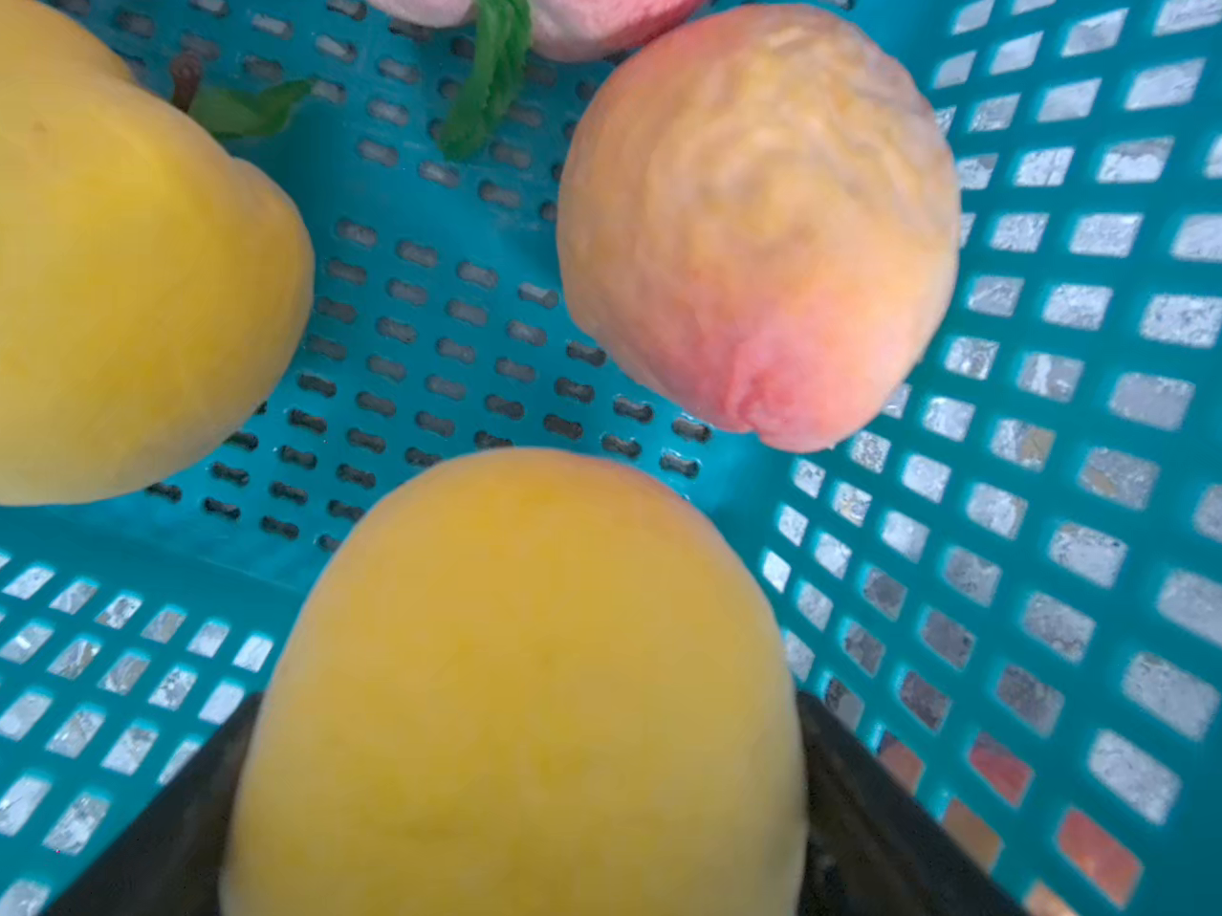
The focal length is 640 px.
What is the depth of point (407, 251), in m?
0.154
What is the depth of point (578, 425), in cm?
15.8
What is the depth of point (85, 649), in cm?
13.6
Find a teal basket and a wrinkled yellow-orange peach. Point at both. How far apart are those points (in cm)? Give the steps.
Teal basket: pixel (1114, 580), depth: about 8.4 cm
Wrinkled yellow-orange peach: pixel (756, 214), depth: about 9.0 cm
Difference across the image: about 6.5 cm
Depth difference = 9.0 - 8.4 = 0.6 cm
Total distance = sqrt(difference across the image^2 + depth difference^2) = sqrt(6.5^2 + 0.6^2) = 6.5 cm
